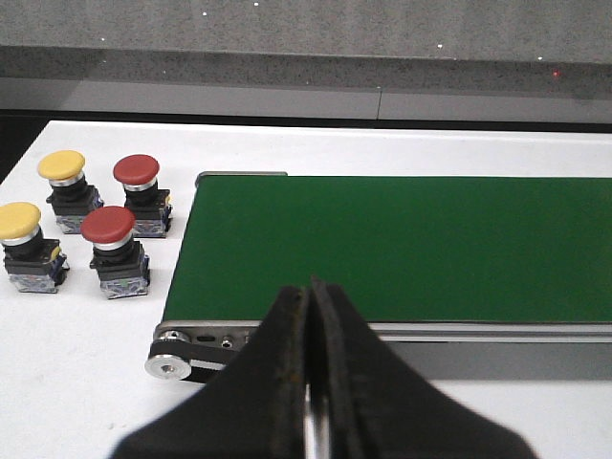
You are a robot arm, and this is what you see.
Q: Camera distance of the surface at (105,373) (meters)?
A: 0.344 m
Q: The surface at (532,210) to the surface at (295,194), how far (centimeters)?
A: 19.2 cm
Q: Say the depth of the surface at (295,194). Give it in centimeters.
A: 39.3 cm
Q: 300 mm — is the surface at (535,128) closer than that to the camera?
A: no
